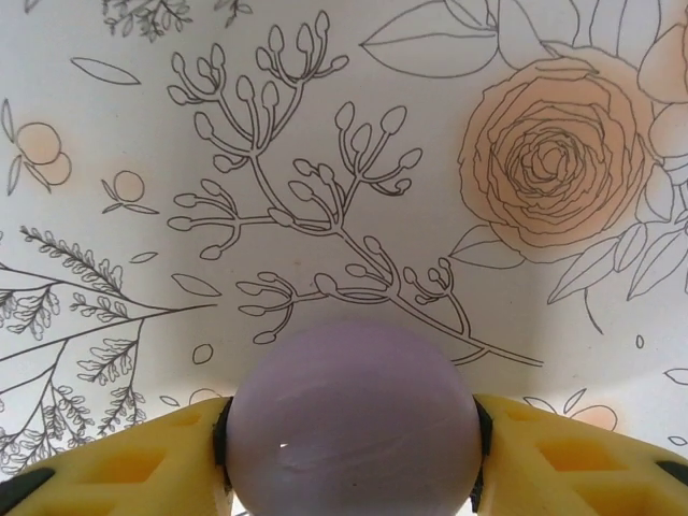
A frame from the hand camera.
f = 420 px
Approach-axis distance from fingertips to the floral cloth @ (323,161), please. approx. 0.7 in
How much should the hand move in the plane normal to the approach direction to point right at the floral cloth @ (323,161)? left by 0.2 in, up by 2.1 in
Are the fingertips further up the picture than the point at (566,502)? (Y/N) Y
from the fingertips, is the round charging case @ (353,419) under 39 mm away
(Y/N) Y
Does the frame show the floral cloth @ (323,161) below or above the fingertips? above
